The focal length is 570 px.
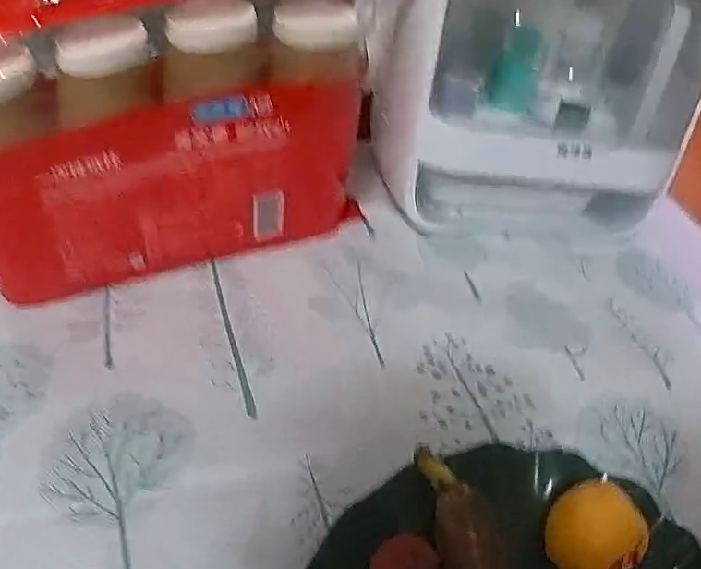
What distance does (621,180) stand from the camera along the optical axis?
1.416 ft

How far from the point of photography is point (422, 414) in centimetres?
33.7

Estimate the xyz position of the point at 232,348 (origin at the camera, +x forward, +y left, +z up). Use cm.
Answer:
(36.6, 7.7, -4.0)

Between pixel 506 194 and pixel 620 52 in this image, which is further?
pixel 506 194

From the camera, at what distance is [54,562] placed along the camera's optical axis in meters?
0.246

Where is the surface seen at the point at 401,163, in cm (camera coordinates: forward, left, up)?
(43.7, -3.8, 9.6)

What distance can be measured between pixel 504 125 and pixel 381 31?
0.397 feet

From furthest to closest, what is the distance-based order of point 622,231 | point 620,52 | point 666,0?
point 622,231, point 620,52, point 666,0

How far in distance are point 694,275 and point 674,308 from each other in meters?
0.073

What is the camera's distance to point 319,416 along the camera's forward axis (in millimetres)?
331

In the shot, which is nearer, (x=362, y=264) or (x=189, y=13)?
(x=189, y=13)

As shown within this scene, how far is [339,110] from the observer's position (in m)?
0.378

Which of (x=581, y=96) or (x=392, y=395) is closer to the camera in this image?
(x=392, y=395)

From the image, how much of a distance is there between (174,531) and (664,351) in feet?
1.238

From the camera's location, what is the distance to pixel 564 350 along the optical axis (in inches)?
15.28

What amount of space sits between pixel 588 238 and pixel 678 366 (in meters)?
0.154

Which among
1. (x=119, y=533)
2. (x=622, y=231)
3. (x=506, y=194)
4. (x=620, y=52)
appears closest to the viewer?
(x=119, y=533)

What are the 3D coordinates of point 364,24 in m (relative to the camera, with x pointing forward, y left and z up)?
(0.355, -0.008, 0.177)

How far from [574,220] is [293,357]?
0.965ft

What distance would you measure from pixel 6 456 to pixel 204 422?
130mm

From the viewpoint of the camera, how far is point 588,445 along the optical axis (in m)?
0.328

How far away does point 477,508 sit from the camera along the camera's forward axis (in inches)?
9.98

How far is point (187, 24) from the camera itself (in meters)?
0.308
